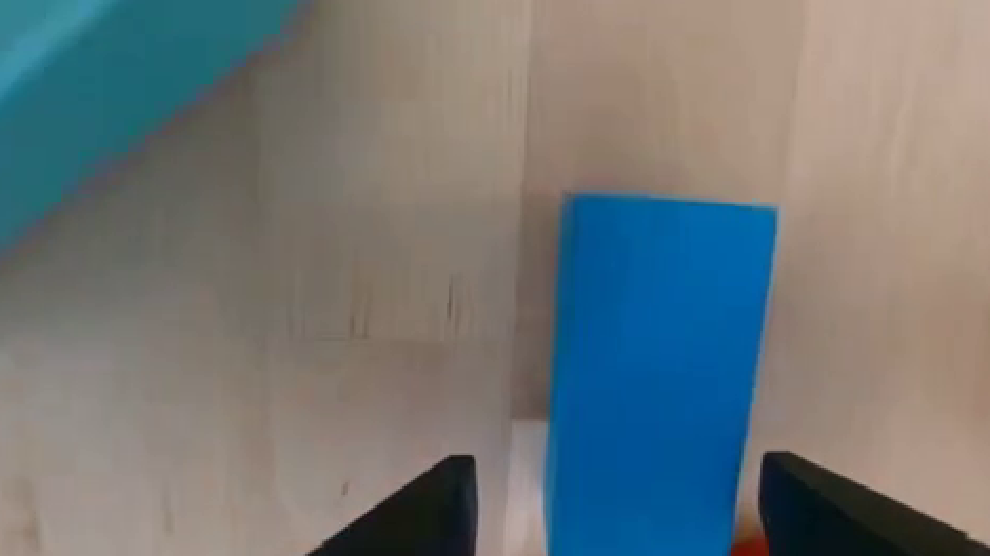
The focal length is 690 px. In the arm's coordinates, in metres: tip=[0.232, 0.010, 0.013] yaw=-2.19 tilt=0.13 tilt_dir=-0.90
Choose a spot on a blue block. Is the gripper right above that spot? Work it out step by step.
Blue block: pixel (660, 390)
Spot straight below the gripper: (611, 492)
Offset right in the image ≈ 0.007 m
Offset up in the image ≈ 0.017 m
Image right, in the arm's axes = (cos(yaw), sin(yaw)) = (cos(-2.19), sin(-2.19)) = (-0.580, -0.814)
Image up, in the arm's axes = (-sin(yaw), cos(yaw)) = (0.814, -0.580)
Move = offset right × image right + offset up × image up = 0.007 × (-0.580, -0.814) + 0.017 × (0.814, -0.580) = (0.010, -0.016) m
New position = tip + move = (0.232, 0.010) + (0.010, -0.016) = (0.242, -0.006) m
Length of the move = √(0.010² + (-0.016)²) = 0.019 m
Lined up (within 0.02 m)? 0.019 < 0.02, so yes
